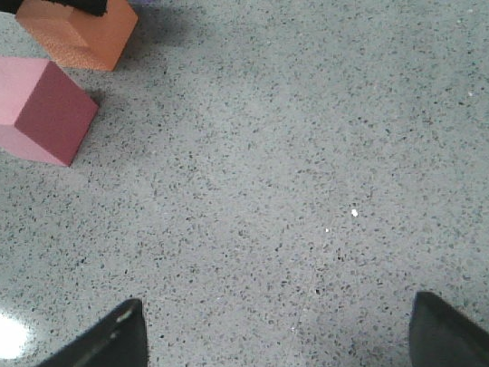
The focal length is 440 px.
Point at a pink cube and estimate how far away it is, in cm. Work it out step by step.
Pixel: (41, 113)
Edge pixels: (39, 161), (45, 59)
Apparent span = sqrt((45 - 39)**2 + (161 - 59)**2) = 102 px
Actual span ~ 8.0 cm
Distance = focal length * actual span / apparent span = 440 * 8.0 / 102 = 34.5 cm
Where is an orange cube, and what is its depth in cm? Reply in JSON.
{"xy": [79, 40], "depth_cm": 36.4}
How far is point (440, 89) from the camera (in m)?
0.305
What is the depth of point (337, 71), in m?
0.333
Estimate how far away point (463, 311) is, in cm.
24.5
